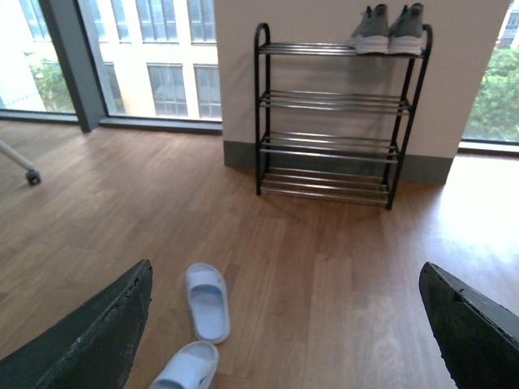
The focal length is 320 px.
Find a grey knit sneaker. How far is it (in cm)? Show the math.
Location: (406, 30)
Edges: (390, 28), (422, 29)
Size in the image = √((422 - 390)² + (29 - 28)²) = 32 px
Physical size ≈ 7.9 cm
Depth = focal length × physical size / size in the image = 320 × 7.9 / 32 = 79.0 cm
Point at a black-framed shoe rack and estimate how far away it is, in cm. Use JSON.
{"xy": [375, 190], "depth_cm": 115.7}
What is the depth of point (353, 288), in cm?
76.4
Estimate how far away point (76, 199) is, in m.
1.08
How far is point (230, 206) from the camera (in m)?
1.05
